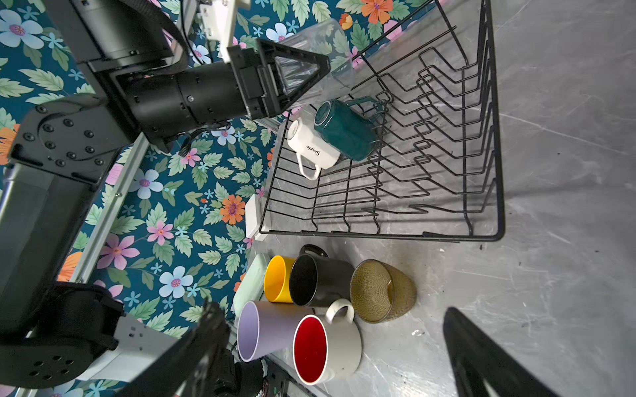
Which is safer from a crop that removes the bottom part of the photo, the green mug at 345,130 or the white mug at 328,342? the green mug
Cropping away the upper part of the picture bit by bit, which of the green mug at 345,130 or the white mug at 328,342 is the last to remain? the white mug
